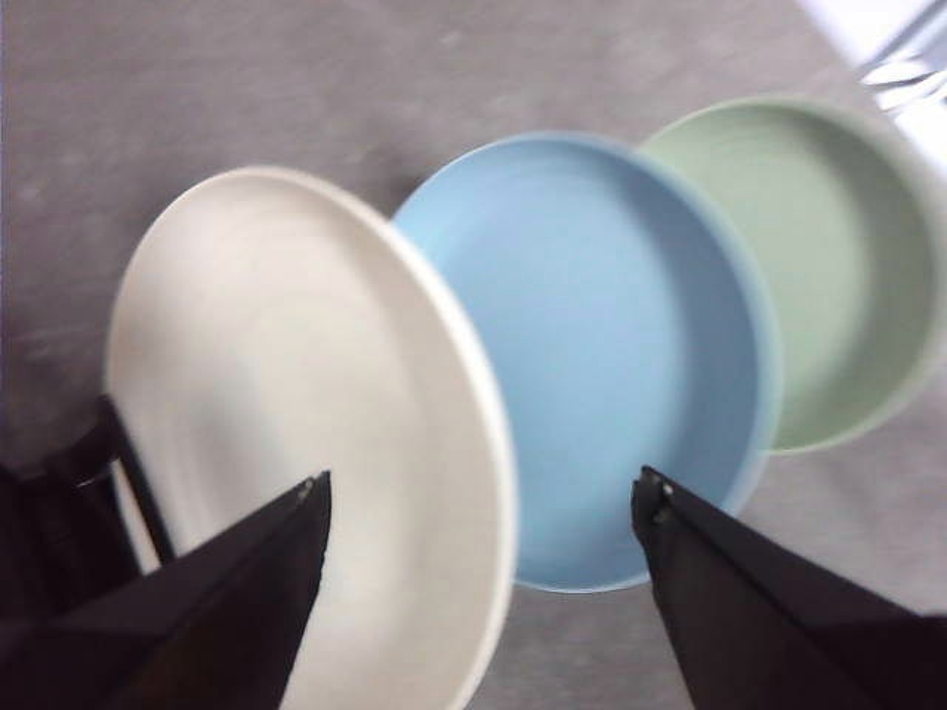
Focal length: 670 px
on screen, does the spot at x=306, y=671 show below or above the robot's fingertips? below
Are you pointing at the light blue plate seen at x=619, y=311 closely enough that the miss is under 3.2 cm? nope
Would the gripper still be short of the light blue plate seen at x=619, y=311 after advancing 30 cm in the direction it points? nope
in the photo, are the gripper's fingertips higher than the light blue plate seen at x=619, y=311 nope
